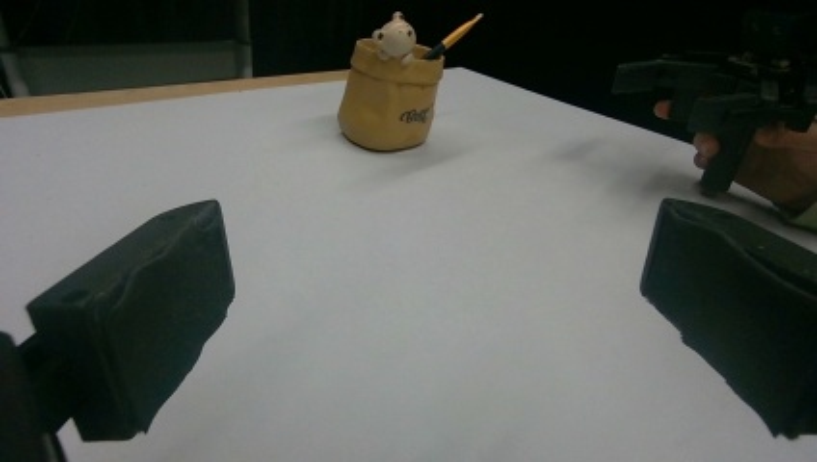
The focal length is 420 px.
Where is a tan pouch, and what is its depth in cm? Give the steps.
Position in the image: (390, 93)
Edges: (378, 151), (397, 60)
Size in pixels = sqrt((397 - 378)**2 + (151 - 60)**2) = 93 px
Physical size ~ 7.3 cm
Depth = focal length * physical size / size in pixels = 420 * 7.3 / 93 = 33.0 cm
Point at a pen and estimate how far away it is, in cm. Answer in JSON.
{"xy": [455, 35], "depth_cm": 35.5}
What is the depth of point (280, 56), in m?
1.856
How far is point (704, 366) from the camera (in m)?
0.209
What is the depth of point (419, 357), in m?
0.184
